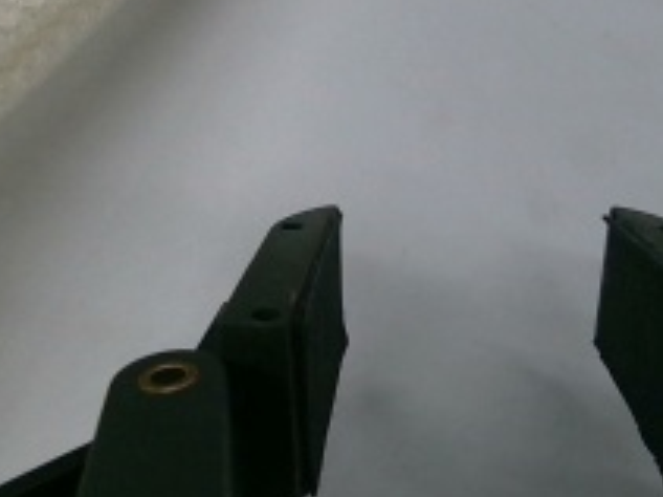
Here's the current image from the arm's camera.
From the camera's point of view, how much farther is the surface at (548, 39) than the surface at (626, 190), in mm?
26

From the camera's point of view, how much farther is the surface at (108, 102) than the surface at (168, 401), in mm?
94

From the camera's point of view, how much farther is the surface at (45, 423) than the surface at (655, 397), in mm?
42

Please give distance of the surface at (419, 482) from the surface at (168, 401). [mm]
57

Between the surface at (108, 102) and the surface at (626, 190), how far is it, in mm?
117

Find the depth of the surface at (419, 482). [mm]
110

